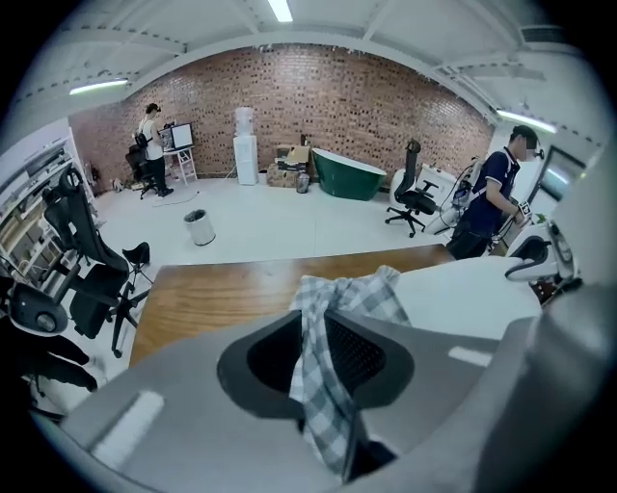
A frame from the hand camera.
closest to lens, the spot at (428, 210) or the spot at (424, 178): The spot at (428, 210).
the spot at (216, 198) to the spot at (392, 189) straight line: 309 centimeters.
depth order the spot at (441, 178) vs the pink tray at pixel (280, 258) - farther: Not in frame.
can see the worktop: Yes.
